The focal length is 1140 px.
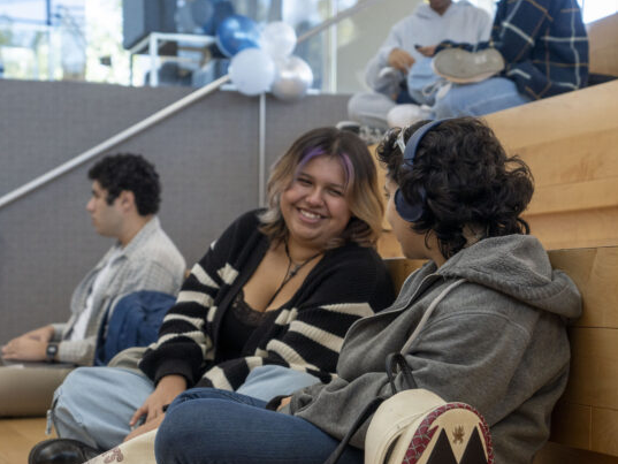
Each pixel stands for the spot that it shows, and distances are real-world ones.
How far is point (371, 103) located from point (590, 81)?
39.5 inches

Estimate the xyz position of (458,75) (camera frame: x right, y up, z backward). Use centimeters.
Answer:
(43, 45, -330)

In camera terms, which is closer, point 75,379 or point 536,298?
point 536,298

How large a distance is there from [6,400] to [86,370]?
1166 millimetres

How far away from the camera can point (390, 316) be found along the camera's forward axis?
71.2 inches

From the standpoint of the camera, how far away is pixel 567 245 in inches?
112

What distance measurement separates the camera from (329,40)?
216 inches

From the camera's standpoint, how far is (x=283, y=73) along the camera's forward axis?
520 centimetres

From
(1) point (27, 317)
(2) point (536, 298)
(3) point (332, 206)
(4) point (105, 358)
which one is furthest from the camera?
(1) point (27, 317)

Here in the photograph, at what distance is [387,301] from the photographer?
2249 millimetres

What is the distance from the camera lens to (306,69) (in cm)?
526

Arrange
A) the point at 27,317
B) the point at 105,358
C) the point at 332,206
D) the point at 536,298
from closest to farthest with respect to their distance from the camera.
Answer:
the point at 536,298, the point at 332,206, the point at 105,358, the point at 27,317

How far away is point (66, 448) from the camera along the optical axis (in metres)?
2.37

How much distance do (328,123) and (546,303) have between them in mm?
3643

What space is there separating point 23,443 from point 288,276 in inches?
45.3

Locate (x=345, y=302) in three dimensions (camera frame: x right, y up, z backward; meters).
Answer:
(0.07, -0.14, -2.20)

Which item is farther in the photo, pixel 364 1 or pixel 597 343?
pixel 364 1

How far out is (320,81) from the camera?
5489 millimetres

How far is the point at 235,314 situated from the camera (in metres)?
2.45

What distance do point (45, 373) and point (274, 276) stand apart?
166 centimetres

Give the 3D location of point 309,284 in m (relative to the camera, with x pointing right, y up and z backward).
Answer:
(0.00, -0.11, -2.27)

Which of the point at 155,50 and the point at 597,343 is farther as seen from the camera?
the point at 155,50

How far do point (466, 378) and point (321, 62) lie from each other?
401 cm
